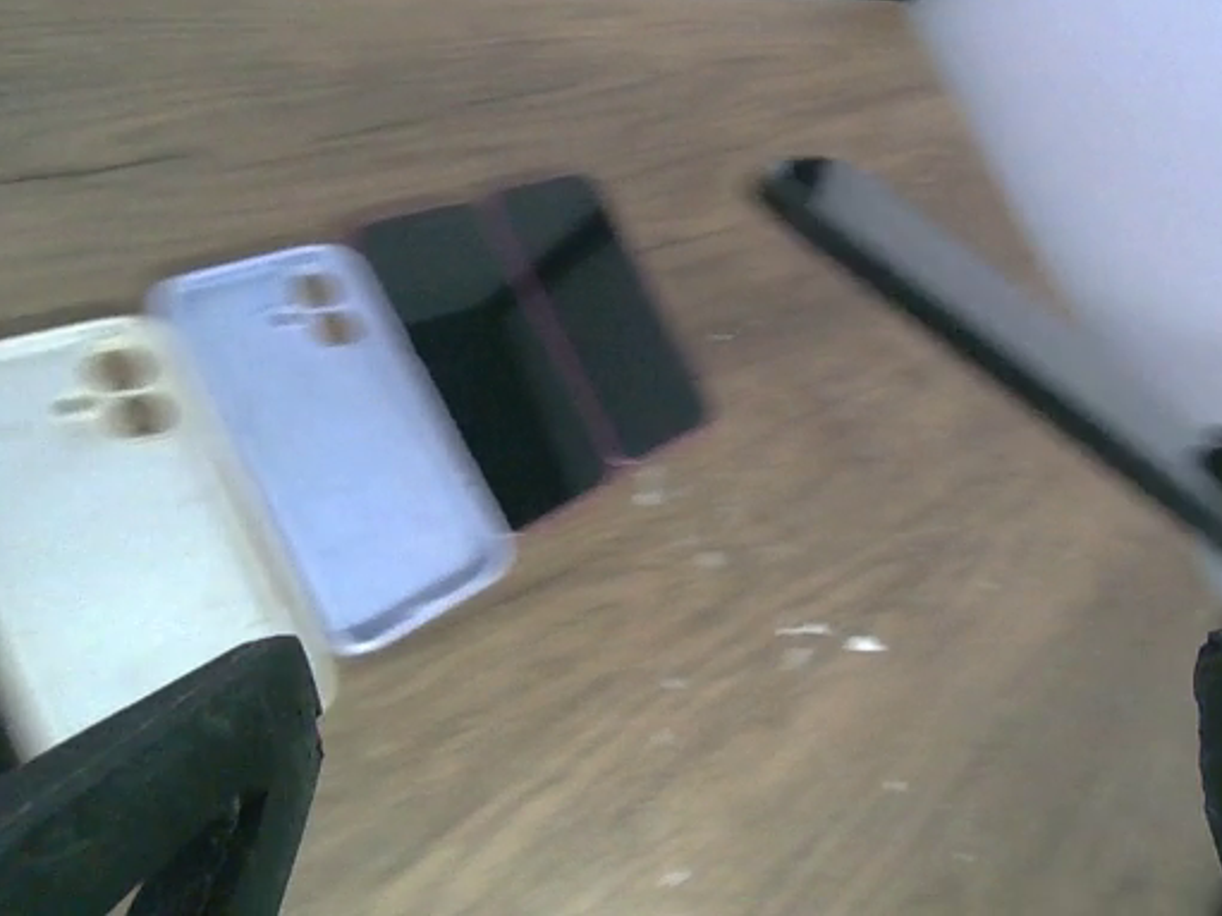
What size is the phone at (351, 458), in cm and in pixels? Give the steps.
Real size ≈ 15.3 cm
Endpoints: (244, 260), (436, 615)
Size in pixels = √((436 - 244)² + (615 - 260)²) = 404 px
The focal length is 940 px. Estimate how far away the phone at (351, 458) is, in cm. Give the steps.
Depth = focal length · real size / size in pixels = 940 · 15.3 / 404 = 35.6 cm
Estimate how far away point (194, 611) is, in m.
0.30
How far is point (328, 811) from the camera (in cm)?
30.8
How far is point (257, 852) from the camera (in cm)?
8.4
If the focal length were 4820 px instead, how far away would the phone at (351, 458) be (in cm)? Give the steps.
Depth = focal length · real size / size in pixels = 4820 · 15.3 / 404 = 182.5 cm
